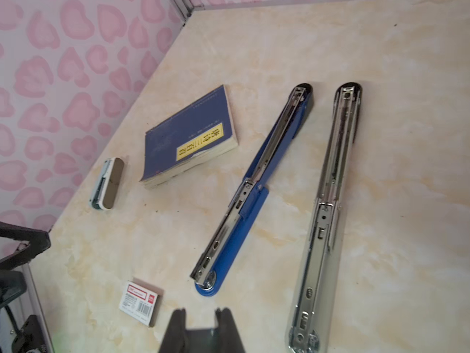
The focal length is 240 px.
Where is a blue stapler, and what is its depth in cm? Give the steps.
Location: (252, 192)
Opposite edges: (199, 292), (311, 87)
Span in pixels = √((311 - 199)² + (292 - 87)²) = 234 px
True span ≈ 28.7 cm
Distance = focal length · true span / span in pixels = 240 · 28.7 / 234 = 29.4 cm
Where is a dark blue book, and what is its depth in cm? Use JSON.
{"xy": [189, 139], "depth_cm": 42.2}
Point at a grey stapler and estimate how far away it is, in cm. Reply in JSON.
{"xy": [324, 222], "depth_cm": 24.8}
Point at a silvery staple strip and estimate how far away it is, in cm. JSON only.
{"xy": [201, 346], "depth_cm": 7.7}
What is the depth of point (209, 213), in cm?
35.9
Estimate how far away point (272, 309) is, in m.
0.27
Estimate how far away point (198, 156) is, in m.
0.39
